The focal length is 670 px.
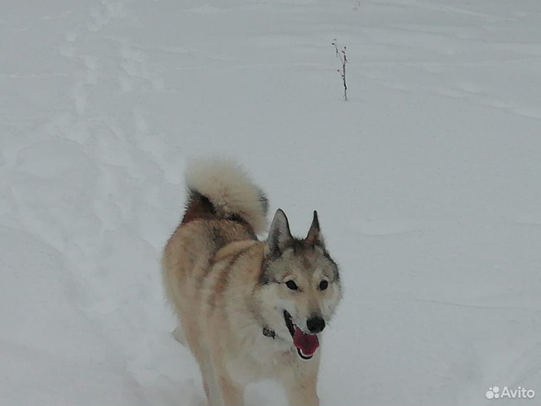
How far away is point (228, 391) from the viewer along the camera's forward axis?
2748 millimetres

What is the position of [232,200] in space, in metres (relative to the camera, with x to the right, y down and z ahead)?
(-0.19, -0.01, 3.32)

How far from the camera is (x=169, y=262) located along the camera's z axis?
3.30 meters

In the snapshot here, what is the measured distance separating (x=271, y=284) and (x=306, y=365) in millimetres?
368

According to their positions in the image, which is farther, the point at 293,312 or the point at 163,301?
the point at 163,301

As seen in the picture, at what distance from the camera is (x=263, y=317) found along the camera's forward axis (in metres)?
2.57

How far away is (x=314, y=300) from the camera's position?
2.46m

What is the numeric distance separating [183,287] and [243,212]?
19.7 inches

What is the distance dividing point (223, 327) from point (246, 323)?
0.13 m

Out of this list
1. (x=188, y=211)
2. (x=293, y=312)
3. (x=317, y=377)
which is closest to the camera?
(x=293, y=312)

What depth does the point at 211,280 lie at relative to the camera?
2891 mm

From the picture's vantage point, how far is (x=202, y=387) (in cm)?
323

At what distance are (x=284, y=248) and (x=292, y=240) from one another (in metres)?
0.05

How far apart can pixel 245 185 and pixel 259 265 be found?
0.72 meters

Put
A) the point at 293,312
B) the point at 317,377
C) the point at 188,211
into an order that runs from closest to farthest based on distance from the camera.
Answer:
the point at 293,312
the point at 317,377
the point at 188,211

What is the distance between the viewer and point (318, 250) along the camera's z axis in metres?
2.66

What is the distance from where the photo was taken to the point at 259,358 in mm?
2621

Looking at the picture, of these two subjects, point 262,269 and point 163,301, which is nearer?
point 262,269

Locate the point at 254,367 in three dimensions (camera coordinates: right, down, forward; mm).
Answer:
(-64, 646, 2641)

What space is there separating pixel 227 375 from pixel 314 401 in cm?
37

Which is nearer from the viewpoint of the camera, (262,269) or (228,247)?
(262,269)

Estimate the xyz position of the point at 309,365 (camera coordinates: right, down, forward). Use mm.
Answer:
(154, 637, 2639)

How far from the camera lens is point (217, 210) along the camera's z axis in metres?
3.40
